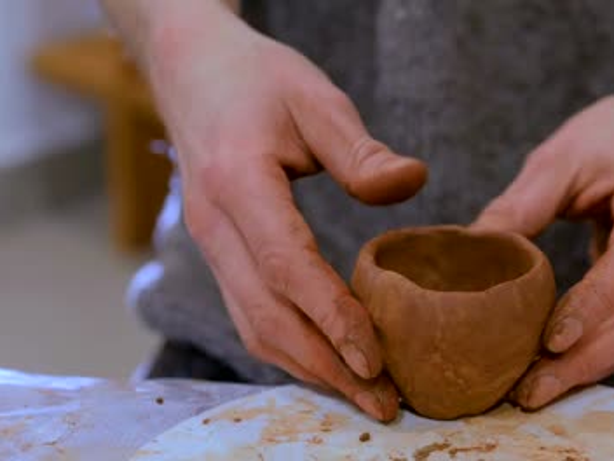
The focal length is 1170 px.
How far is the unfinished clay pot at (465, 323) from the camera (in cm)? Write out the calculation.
Opposite edges: (352, 290), (555, 290)
Actual size ~ 10.7 cm
Size in pixels = 555 - 352 = 203 px
Depth = focal length * actual size / size in pixels = 1170 * 10.7 / 203 = 61.7 cm
